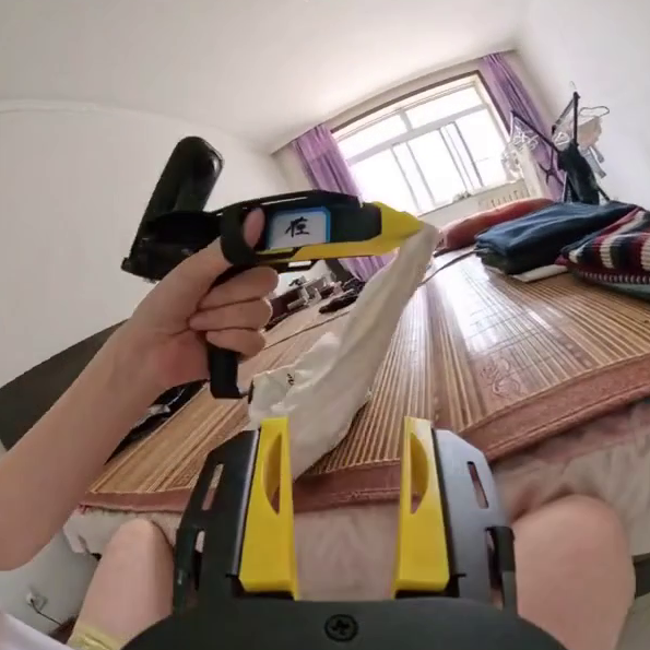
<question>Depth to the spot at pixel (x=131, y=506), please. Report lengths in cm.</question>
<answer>55.2 centimeters.</answer>
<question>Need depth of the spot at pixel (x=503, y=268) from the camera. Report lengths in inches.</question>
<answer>26.5 inches.</answer>
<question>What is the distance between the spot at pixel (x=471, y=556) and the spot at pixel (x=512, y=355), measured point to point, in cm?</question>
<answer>38.4 centimeters.</answer>
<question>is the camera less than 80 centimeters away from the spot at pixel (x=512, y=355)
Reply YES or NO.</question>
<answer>YES.</answer>
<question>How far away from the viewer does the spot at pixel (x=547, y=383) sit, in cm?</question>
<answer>27.2 centimeters.</answer>
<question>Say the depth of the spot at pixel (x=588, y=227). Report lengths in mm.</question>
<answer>519 millimeters.</answer>
